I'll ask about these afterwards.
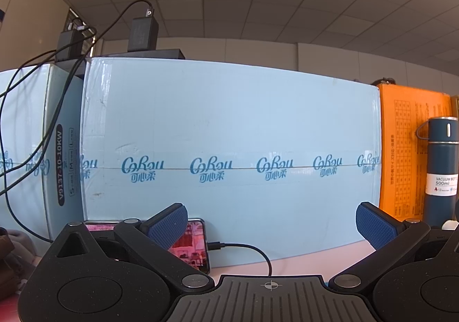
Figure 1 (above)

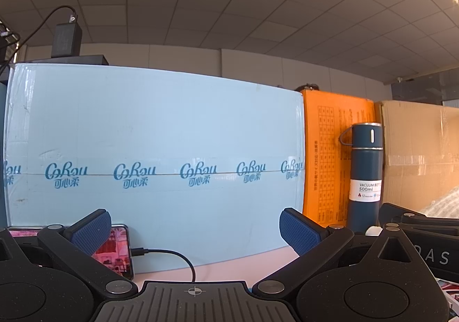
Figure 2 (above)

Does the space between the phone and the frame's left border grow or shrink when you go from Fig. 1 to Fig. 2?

Shrink

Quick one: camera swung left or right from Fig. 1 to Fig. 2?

Right

